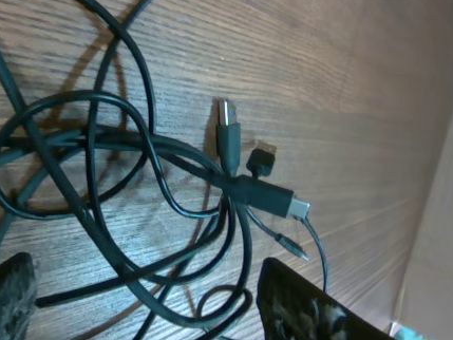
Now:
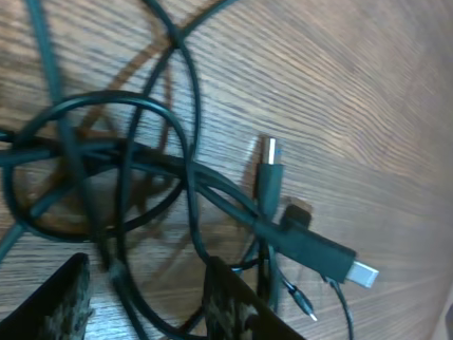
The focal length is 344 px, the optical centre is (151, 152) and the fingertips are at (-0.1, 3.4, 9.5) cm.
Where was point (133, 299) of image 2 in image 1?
[121, 259]
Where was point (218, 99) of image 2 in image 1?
[168, 75]
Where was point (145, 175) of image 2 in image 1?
[111, 152]
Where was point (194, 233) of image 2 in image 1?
[167, 193]
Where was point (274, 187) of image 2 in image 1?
[233, 144]
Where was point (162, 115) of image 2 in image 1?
[115, 104]
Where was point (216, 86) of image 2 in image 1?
[165, 63]
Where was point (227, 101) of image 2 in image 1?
[177, 76]
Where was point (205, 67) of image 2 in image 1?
[152, 48]
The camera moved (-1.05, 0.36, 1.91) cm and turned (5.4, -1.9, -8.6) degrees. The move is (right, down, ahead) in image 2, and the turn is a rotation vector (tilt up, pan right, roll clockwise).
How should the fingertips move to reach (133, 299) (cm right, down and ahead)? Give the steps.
In image 1: (121, 259)
Lens distortion: small
Corrected for the turn = (121, 259) rotated by (-5.4, 1.9, 8.6) degrees = (113, 290)
Shift in x = 113 - 133 = -20 px
Pixels from centre = 113 - 151 = -38 px
Depth = (focal length × move right - pixels from centre × move ahead) / shift = (344 × (-1.05) - (-38) × 1.91) / (-20) = (-361.2 - (-72.58)) / (-20) = -288.62 / (-20) = 14.4 cm
Right of the camera = (x - centre x) × depth / focal length = (133 - 151) × 14.4 / 344 = -0.8 cm
Down from the camera = (y - centre y) × depth / focal length = (299 - 152) × 14.4 / 344 = 6.2 cm
From the fingertips = (right, down, depth) - fingertips = (-0.8, 6.2, 14.4) - (-0.1, 3.4, 9.5) = (-0.7, 2.8, 4.9) cm
Between the fingers? no
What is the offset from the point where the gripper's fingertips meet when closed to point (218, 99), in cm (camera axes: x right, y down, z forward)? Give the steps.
In image 1: (168, 75)
Lens distortion: small
Corrected for the turn = (168, 75) rotated by (-5.4, 1.9, 8.6) degrees = (188, 112)
Shift in x = 188 - 218 = -30 px
Pixels from centre = 188 - 151 = 37 px
Depth = (focal length × move right - pixels from centre × move ahead) / shift = (344 × (-1.05) - 37 × 1.91) / (-30) = (-361.2 - 70.67) / (-30) = -431.87 / (-30) = 14.4 cm
Right of the camera = (x - centre x) × depth / focal length = (218 - 151) × 14.4 / 344 = 2.8 cm
Down from the camera = (y - centre y) × depth / focal length = (99 - 152) × 14.4 / 344 = -2.2 cm
From the fingertips = (right, down, depth) - fingertips = (2.8, -2.2, 14.4) - (-0.1, 3.4, 9.5) = (2.9, -5.6, 4.9) cm
Between the fingers? no
